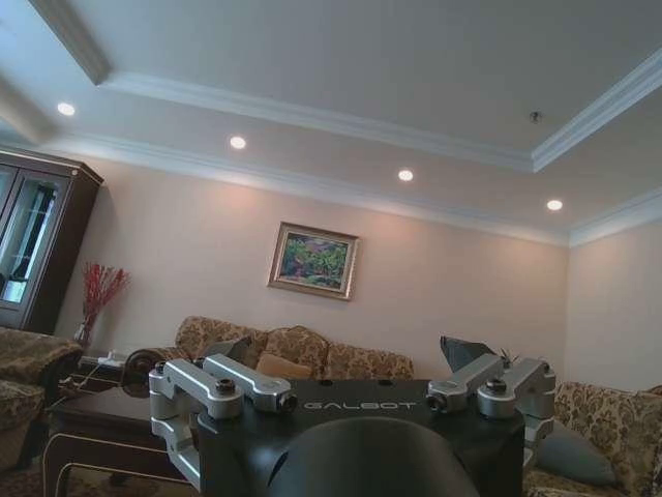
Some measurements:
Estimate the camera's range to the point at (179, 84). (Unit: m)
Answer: 3.06
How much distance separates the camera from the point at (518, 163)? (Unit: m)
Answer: 3.17
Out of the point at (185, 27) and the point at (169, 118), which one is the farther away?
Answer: point at (169, 118)
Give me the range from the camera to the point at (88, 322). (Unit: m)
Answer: 3.44
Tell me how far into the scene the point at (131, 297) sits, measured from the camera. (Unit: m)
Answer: 3.66
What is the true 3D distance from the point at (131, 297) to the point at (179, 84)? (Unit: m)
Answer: 1.91
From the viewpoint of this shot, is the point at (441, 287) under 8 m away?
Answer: yes
